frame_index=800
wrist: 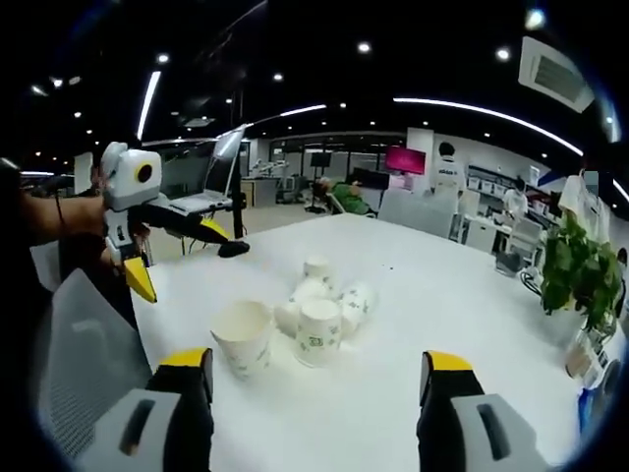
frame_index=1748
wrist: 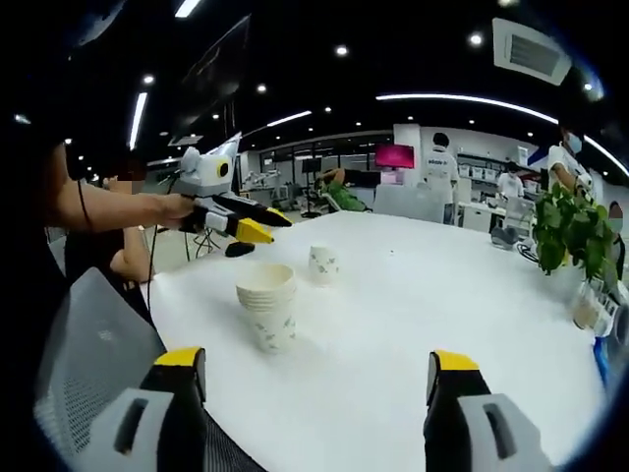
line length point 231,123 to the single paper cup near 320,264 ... 26.7 inches
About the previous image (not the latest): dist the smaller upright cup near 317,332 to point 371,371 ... 4.2 inches
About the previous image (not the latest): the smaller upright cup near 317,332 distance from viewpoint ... 9.8 inches
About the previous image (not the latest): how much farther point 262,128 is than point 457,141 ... 59.8 inches
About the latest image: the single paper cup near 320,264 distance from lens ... 16.5 inches
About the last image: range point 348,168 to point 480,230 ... 156.7 inches
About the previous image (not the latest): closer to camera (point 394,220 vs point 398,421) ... Point 398,421
